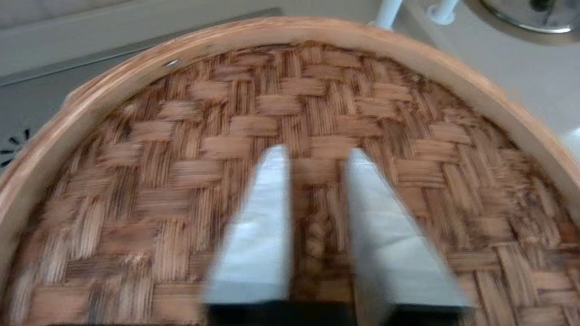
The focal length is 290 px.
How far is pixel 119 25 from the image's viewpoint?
44.8cm
